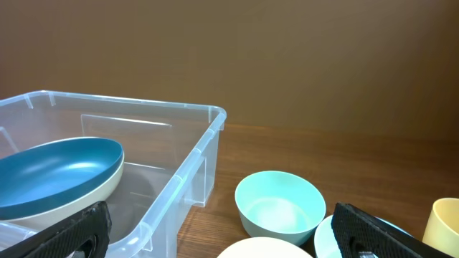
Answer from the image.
[request] To get the yellow cup located at (440, 237) farther from the gripper, should someone slide it right or left in the camera image?
[reply] Right.
[request] If a printed copy of the photo were rotated by 180 degrees once, where would the white bowl located at (37, 221) be, left or right?
[reply] Right.
